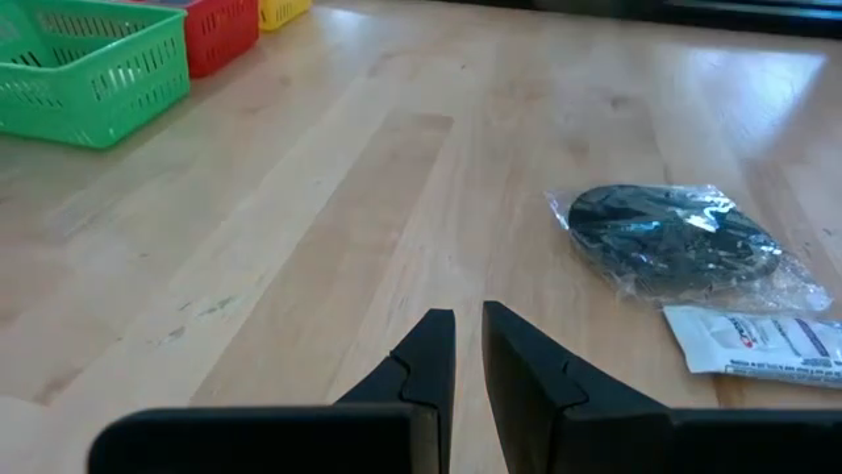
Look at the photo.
(1) Exercise: find the lateral displacement from the fingertips to the disc near (665,237). Tell me briefly.
Solution: 10.5 centimetres to the right, roughly.
(2) How far should the end effector advance along its axis to be level with the disc near (665,237)? Tell me briefly.
Solution: It's 9.5 centimetres.
